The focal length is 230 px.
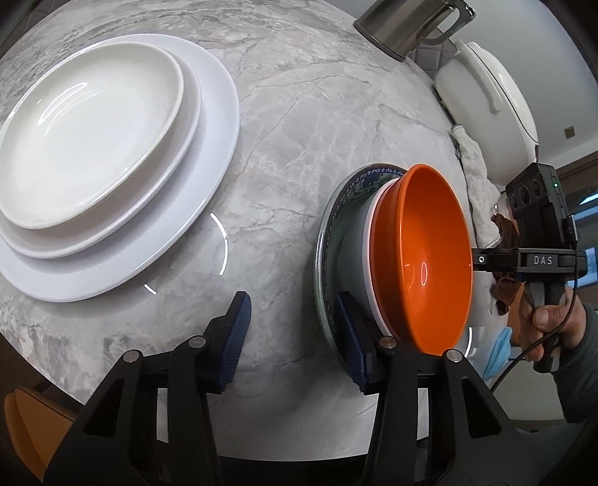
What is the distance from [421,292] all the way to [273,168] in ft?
0.458

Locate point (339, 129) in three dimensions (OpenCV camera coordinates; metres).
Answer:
(0.046, -0.108, 0.205)

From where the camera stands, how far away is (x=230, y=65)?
0.563ft

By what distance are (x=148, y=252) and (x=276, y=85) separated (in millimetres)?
186

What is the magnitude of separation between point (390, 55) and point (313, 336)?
546 mm

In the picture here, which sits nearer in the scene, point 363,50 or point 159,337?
point 159,337

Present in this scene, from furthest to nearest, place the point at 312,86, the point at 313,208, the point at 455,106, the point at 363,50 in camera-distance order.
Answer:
the point at 455,106
the point at 363,50
the point at 312,86
the point at 313,208

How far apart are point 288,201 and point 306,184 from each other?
22 mm

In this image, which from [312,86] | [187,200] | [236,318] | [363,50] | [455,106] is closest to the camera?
[236,318]

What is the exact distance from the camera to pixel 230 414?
11.5cm

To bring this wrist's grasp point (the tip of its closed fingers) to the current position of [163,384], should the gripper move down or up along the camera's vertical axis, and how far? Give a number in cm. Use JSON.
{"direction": "down", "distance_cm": 1.8}

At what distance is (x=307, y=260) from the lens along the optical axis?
161mm

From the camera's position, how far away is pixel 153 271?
11.8 cm

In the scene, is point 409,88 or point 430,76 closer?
point 409,88

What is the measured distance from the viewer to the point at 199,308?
12.5cm

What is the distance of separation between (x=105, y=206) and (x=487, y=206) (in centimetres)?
49.5

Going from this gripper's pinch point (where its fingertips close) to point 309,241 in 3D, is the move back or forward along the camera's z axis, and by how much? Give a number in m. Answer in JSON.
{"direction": "forward", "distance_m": 0.034}

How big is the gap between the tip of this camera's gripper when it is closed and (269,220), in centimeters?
5.7

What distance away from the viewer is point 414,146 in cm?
26.5

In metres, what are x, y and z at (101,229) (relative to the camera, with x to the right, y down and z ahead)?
(-0.093, -0.005, 0.084)

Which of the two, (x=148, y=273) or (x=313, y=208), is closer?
(x=148, y=273)

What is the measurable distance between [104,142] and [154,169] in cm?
7.0

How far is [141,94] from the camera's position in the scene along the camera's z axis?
0.383 ft

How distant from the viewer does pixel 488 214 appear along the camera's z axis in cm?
30.0

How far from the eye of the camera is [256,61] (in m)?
0.186

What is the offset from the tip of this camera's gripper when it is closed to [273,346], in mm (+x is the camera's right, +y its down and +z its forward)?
(-12, 33, 7)

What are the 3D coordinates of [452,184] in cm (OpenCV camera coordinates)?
(25.2, -8.9, 29.5)
